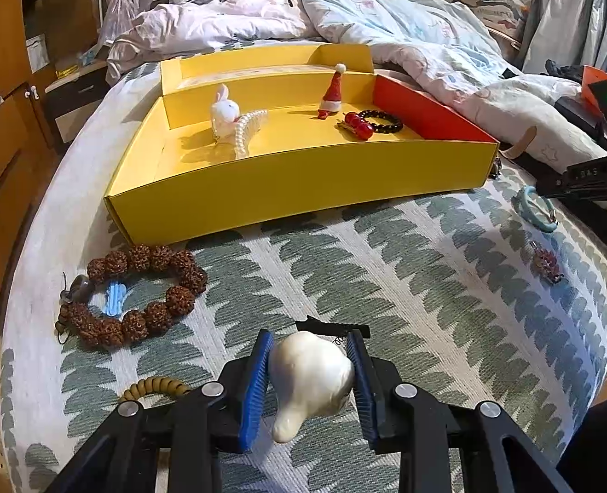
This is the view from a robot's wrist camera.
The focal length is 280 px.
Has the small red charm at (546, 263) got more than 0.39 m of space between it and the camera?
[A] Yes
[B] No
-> B
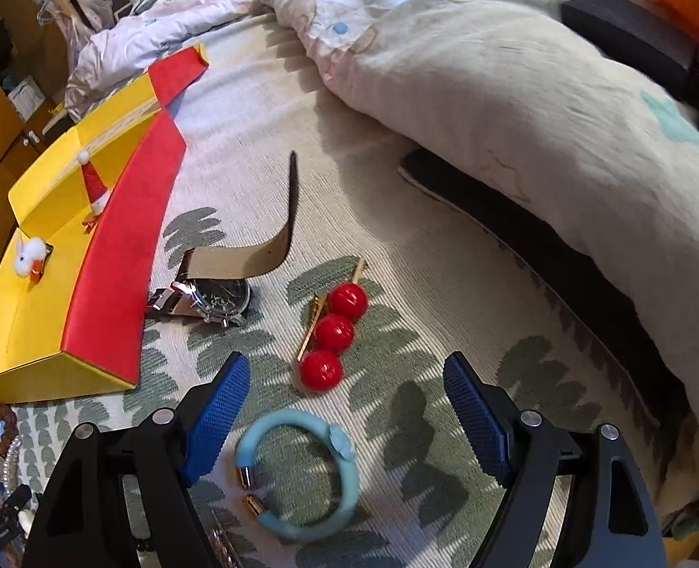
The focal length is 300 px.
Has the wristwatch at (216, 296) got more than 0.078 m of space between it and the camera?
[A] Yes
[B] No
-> A
